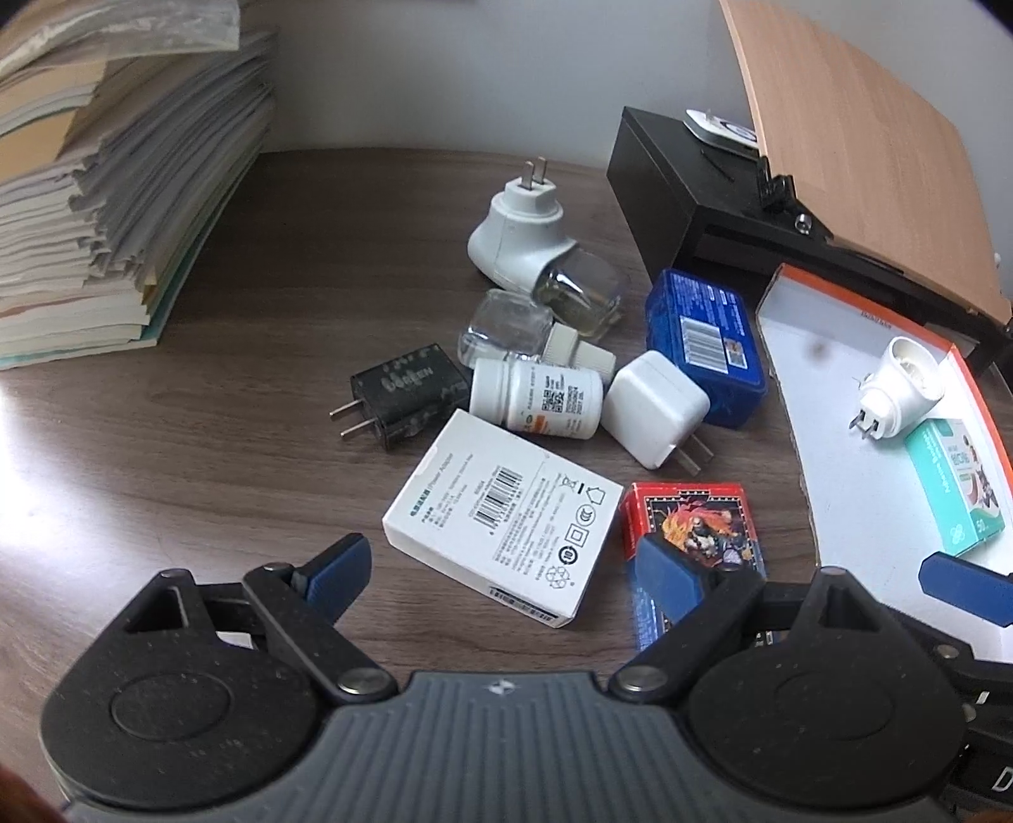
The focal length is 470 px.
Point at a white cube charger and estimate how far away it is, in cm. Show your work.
Location: (656, 409)
Edges: (616, 375), (685, 439)
Span in pixels = sqrt((685 - 616)^2 + (439 - 375)^2) = 94 px
Actual span: about 4.2 cm
Depth = focal length * actual span / span in pixels = 470 * 4.2 / 94 = 21.0 cm
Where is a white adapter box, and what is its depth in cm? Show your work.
Location: (501, 526)
Edges: (411, 474), (597, 562)
Span in pixels = sqrt((597 - 411)^2 + (562 - 474)^2) = 206 px
Actual span: about 7.7 cm
Depth = focal length * actual span / span in pixels = 470 * 7.7 / 206 = 17.6 cm
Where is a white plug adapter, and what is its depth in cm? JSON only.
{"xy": [899, 387], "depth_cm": 22.5}
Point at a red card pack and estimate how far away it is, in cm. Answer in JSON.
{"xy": [691, 526], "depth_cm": 18.7}
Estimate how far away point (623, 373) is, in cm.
20.3
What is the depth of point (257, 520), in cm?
18.3
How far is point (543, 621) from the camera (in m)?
0.17
